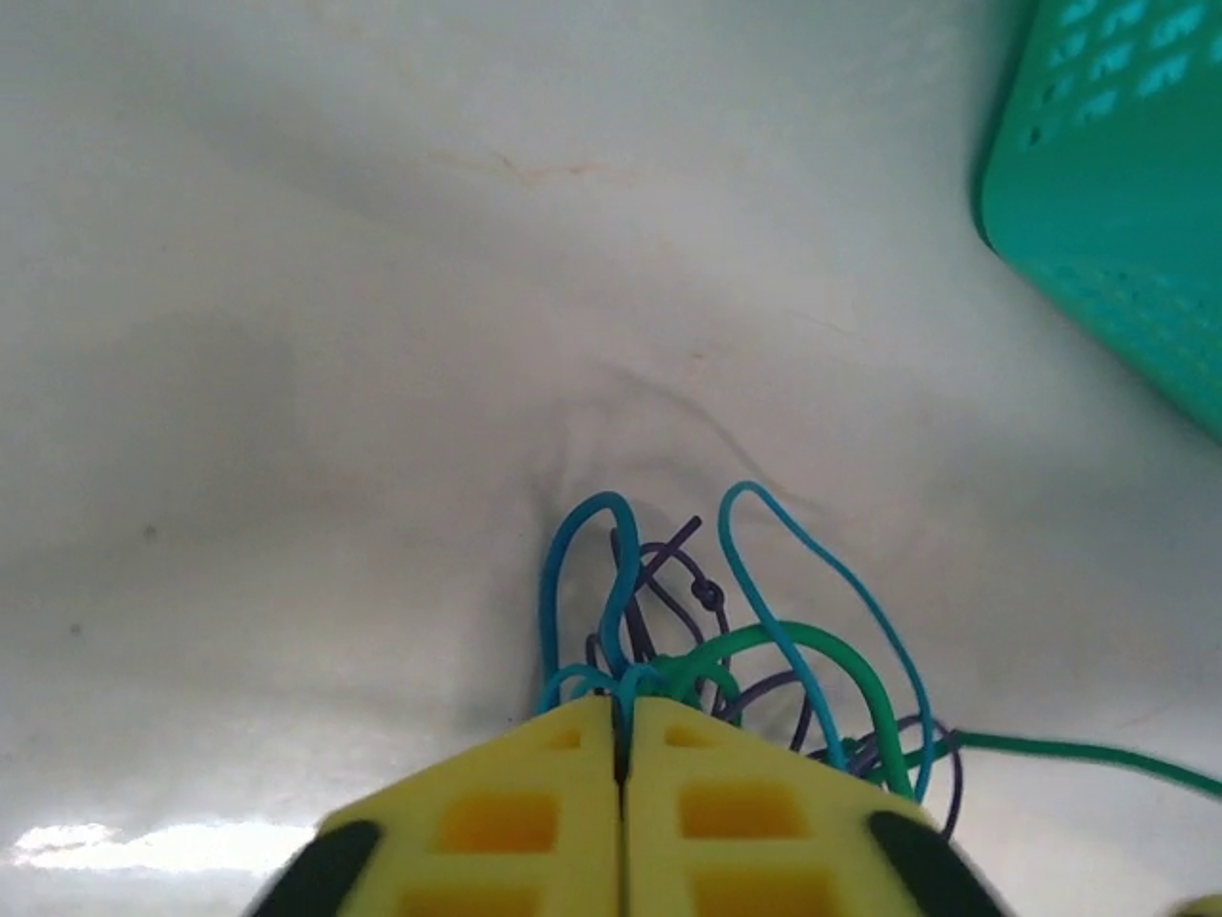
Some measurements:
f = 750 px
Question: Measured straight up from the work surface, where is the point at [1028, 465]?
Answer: 0.0 cm

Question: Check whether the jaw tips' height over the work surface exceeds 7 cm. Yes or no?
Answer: no

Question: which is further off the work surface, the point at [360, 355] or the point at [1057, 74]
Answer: the point at [1057, 74]

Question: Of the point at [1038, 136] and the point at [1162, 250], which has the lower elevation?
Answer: the point at [1038, 136]

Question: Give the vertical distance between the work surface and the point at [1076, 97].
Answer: 2.8 cm

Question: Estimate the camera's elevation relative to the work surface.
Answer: 12.5 cm

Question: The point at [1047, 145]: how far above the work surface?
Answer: 2.3 cm

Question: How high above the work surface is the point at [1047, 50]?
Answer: 1.5 cm

